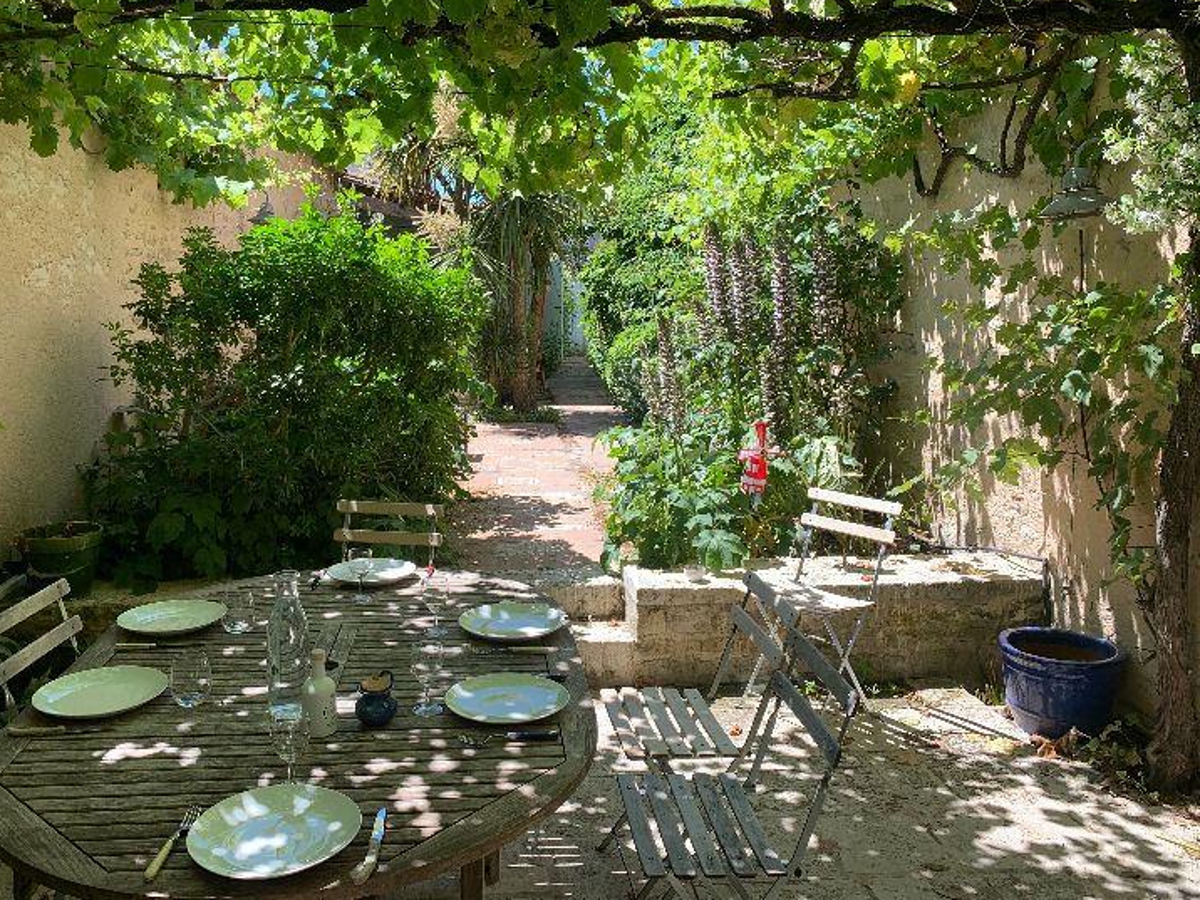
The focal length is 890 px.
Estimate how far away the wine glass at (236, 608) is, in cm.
307.6
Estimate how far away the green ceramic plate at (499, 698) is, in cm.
235.9
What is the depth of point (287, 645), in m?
2.23
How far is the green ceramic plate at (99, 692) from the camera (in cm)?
237.7
